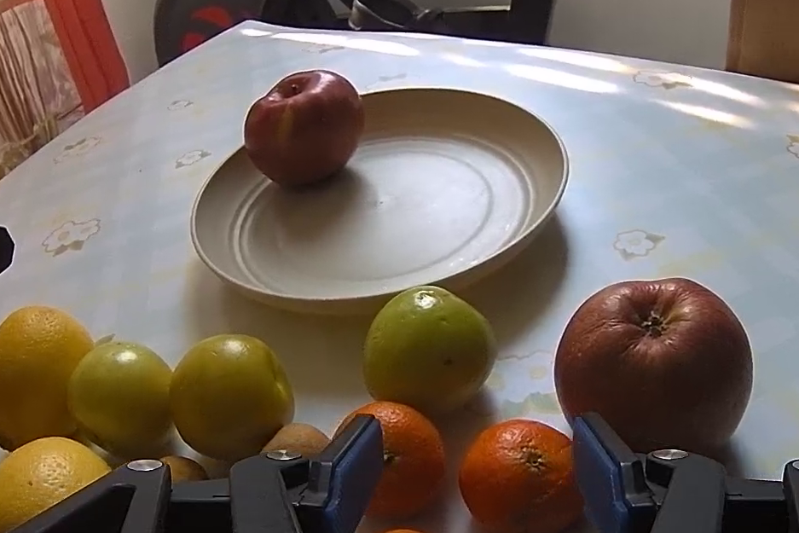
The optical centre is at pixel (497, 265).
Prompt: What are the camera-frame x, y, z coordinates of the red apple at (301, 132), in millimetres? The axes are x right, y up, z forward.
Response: (-94, 77, 325)

